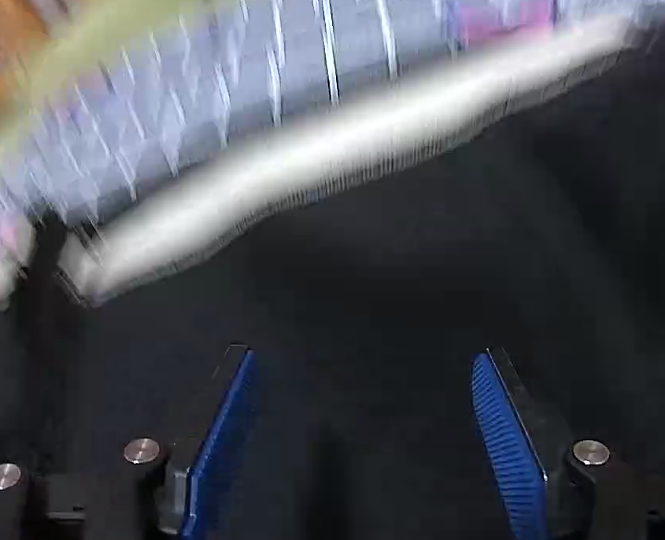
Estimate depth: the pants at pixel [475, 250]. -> 17.1 cm
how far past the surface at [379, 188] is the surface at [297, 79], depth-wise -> 10.9 cm
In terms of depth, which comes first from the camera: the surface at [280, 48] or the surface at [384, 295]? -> the surface at [384, 295]
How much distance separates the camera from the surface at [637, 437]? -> 11.7 cm
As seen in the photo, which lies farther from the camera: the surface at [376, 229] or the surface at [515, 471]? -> the surface at [376, 229]
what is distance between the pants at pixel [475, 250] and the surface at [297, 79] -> 20.7 cm
